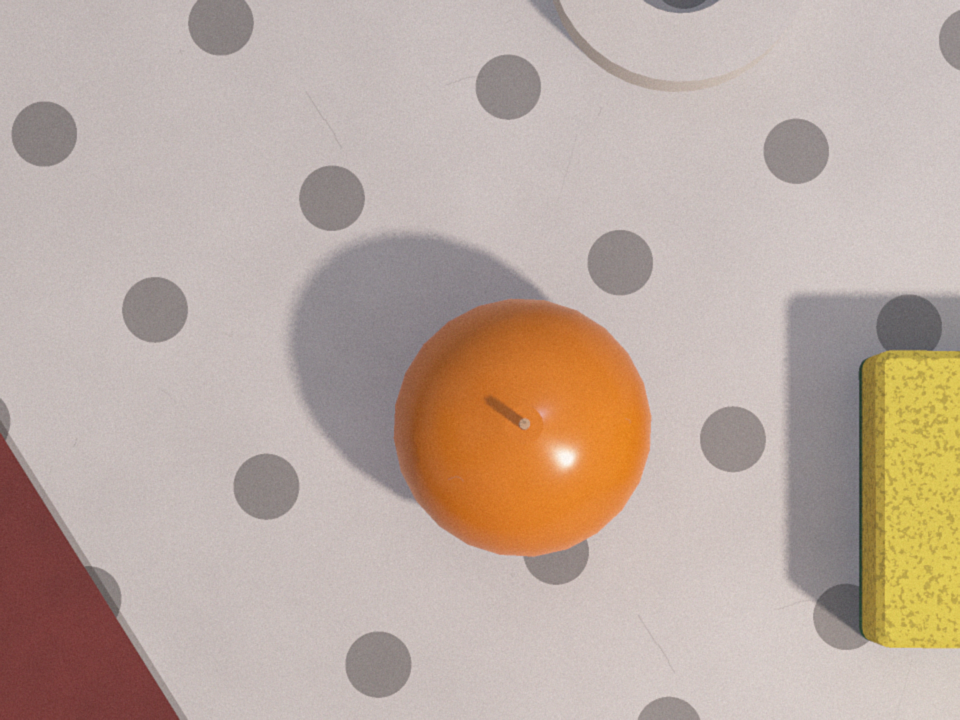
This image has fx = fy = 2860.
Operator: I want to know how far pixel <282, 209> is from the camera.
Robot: about 737 millimetres
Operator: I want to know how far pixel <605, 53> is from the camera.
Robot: about 719 millimetres
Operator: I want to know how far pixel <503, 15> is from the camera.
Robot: about 739 millimetres
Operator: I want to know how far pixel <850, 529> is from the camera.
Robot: about 733 millimetres
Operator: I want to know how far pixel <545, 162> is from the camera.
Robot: about 737 millimetres
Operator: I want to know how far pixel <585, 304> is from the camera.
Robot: about 735 millimetres
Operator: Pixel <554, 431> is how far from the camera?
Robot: about 676 millimetres
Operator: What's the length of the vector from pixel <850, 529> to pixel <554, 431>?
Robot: about 99 millimetres
